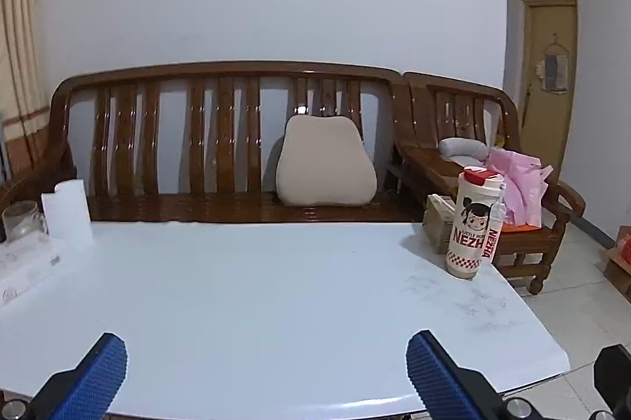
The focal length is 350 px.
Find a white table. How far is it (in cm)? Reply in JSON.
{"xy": [246, 309], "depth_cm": 51.4}
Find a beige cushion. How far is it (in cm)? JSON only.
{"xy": [324, 167], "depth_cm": 138.5}
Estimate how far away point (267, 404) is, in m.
0.36
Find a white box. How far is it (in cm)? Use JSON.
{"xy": [12, 268], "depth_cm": 50.3}
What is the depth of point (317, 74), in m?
1.45
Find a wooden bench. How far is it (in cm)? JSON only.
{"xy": [223, 147], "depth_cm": 149.4}
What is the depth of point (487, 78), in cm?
149.2
